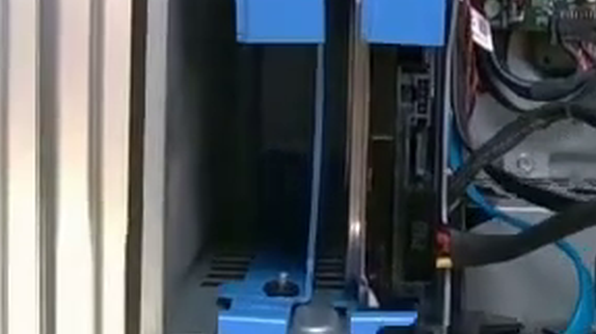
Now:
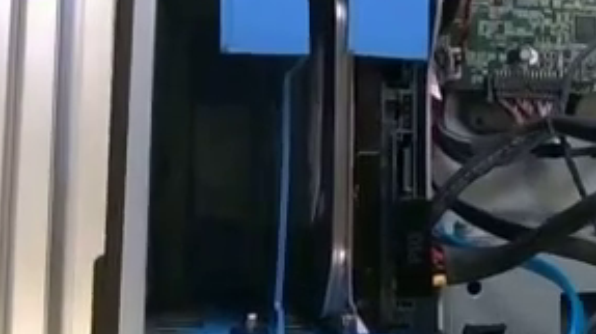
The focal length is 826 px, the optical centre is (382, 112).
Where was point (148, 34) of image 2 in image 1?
[161, 32]
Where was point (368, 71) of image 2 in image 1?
[383, 56]
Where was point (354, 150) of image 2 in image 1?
[368, 133]
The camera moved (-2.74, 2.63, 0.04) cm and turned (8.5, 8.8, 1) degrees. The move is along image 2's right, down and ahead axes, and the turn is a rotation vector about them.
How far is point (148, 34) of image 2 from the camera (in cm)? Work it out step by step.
In image 1: (161, 32)
Lens distortion: small
Without the rotation = (161, 32) rotated by (-8.5, -8.8, -1) degrees = (18, 159)
Shift in x = 18 − 148 = -130 px
Pixels from centre = 18 − 382 = -364 px
Depth = (focal length × move right − pixels from centre × move ahead) ÷ shift = (826 × (-2.74) − (-364) × 0.04) ÷ (-130) = (-2263.24 − (-14.56)) ÷ (-130) = -2248.68 ÷ (-130) = 17.3 cm
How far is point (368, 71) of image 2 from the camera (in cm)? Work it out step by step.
In image 1: (383, 56)
Lens distortion: small
Without the rotation = (383, 56) rotated by (-8.5, -8.8, -1) degrees = (255, 180)
Shift in x = 255 − 368 = -113 px
Pixels from centre = 255 − 382 = -127 px
Depth = (focal length × move right − pixels from centre × move ahead) ÷ shift = (826 × (-2.74) − (-127) × 0.04) ÷ (-113) = (-2263.24 − (-5.08)) ÷ (-113) = -2258.16 ÷ (-113) = 20.0 cm
